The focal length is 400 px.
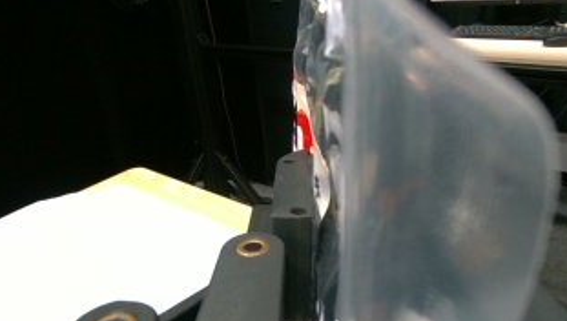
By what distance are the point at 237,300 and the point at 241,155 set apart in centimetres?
169.2

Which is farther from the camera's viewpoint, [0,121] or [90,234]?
[0,121]

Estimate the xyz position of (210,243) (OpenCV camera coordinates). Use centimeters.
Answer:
(-9.1, 10.4, 50.4)

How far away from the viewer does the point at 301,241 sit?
82mm

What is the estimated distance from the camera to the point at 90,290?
0.45 meters

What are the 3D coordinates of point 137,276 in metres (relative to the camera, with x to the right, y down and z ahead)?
(-0.165, 0.131, 0.461)

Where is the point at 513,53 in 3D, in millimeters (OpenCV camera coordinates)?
(594, -276, 984)

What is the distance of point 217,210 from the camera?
1.913ft

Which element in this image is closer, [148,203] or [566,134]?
[148,203]

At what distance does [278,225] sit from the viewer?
83 mm

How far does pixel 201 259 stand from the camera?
1.572 feet

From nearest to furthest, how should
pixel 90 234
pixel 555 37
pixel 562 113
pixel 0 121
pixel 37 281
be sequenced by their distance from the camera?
pixel 37 281
pixel 90 234
pixel 555 37
pixel 0 121
pixel 562 113

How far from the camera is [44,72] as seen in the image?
1271mm

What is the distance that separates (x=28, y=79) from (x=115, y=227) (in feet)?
3.07

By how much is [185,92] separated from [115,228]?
3.787ft

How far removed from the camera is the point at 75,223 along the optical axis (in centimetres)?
57.7

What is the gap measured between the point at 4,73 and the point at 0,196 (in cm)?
36.6

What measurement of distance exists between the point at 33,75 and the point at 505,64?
133.3 cm

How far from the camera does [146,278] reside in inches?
18.00

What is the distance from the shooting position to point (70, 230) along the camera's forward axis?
559 millimetres

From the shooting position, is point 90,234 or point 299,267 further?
point 90,234

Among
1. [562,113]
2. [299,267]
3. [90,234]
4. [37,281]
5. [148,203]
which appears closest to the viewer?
[299,267]

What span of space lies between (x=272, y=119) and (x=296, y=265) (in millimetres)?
1583
